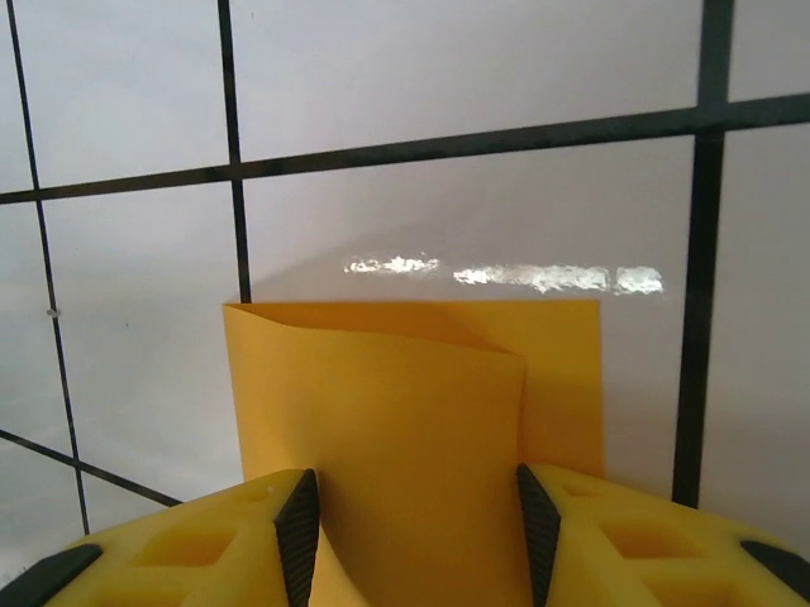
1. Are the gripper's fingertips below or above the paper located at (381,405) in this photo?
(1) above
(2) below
2
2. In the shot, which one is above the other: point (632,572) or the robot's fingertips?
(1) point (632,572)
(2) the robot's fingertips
2
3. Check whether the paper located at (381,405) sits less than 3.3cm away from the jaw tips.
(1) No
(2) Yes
2
